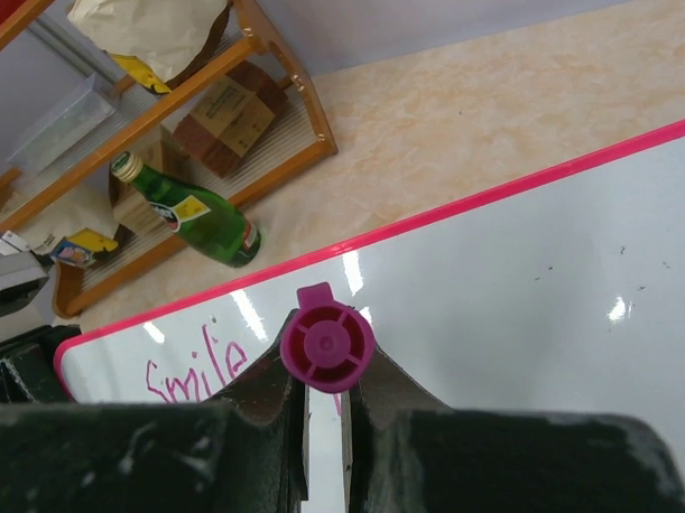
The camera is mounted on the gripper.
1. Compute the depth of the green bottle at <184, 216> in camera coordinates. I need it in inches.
Approximately 18.2 inches.
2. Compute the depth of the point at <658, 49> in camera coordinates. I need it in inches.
Approximately 16.0 inches.
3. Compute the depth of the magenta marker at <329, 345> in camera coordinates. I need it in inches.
Approximately 3.1 inches.
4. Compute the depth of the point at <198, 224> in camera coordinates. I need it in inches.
Approximately 18.8 inches.
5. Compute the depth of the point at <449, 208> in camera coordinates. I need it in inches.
Approximately 7.5 inches.
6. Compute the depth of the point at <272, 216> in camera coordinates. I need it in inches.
Approximately 22.2 inches.
